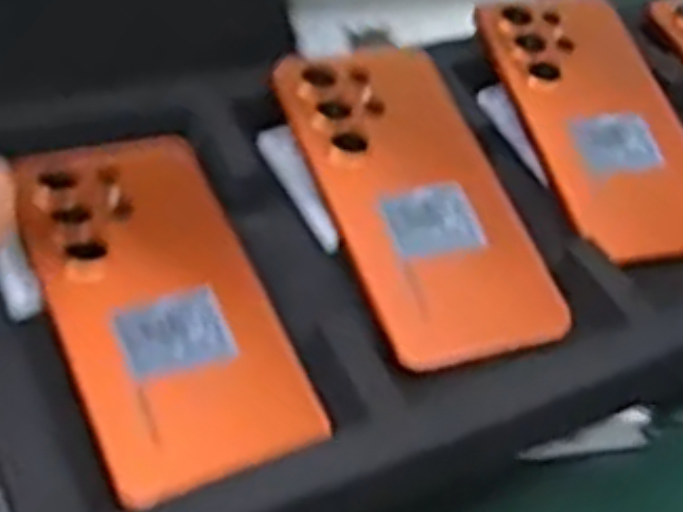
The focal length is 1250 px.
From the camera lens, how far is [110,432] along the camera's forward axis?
0.438 metres

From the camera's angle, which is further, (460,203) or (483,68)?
(483,68)

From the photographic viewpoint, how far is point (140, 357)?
18.34 inches

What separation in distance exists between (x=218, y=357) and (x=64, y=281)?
0.066m

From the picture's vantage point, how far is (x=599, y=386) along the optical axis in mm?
471

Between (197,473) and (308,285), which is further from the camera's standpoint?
(308,285)

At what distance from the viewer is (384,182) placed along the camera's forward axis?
53.3 cm

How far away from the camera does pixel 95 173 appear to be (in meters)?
0.525

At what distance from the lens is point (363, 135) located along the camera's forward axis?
54.5 cm

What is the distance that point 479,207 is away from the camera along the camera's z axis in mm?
530

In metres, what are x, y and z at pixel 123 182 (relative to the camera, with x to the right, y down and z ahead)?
(-0.088, -0.030, 0.525)

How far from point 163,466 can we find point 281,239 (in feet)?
0.422

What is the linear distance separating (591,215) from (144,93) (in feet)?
0.663

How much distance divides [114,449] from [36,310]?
78 mm

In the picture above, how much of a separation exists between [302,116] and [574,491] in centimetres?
19.9

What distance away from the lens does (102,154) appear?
53.4 cm

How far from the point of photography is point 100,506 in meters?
0.413

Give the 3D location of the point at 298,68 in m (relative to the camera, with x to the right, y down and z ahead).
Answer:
(-0.019, -0.084, 0.564)

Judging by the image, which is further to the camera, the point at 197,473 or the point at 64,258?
the point at 64,258

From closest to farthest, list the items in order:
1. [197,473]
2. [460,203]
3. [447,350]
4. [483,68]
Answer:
[197,473] → [447,350] → [460,203] → [483,68]

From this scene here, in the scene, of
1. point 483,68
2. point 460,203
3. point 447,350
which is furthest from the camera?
point 483,68

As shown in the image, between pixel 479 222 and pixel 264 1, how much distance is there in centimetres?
17.8

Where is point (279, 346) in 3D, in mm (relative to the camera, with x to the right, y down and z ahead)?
(-23, 34, 478)
